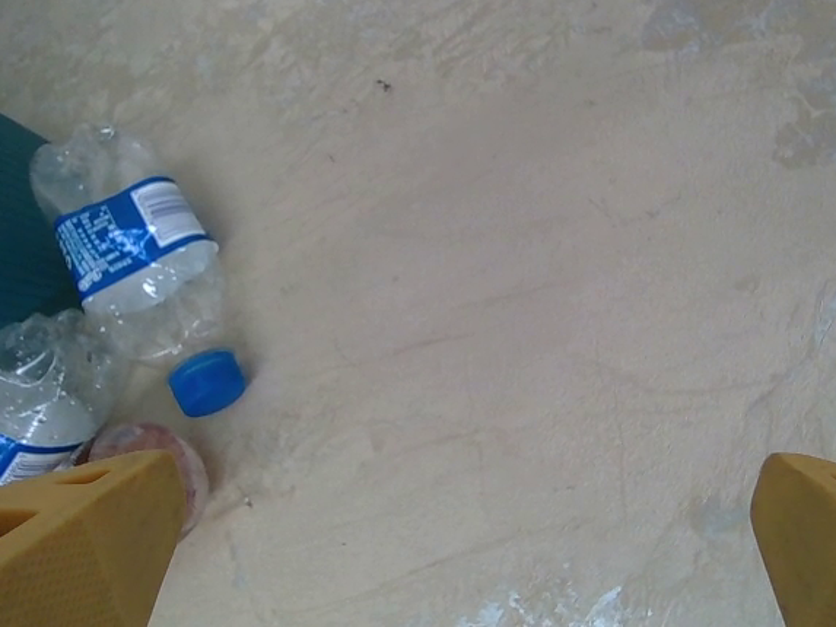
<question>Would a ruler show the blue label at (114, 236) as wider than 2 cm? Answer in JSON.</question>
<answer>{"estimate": true}</answer>
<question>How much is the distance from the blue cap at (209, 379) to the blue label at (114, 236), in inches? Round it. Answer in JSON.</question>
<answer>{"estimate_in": 3}</answer>
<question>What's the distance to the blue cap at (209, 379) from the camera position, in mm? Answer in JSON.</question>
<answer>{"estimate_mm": 260}</answer>
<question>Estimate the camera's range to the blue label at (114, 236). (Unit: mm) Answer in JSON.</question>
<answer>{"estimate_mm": 271}</answer>
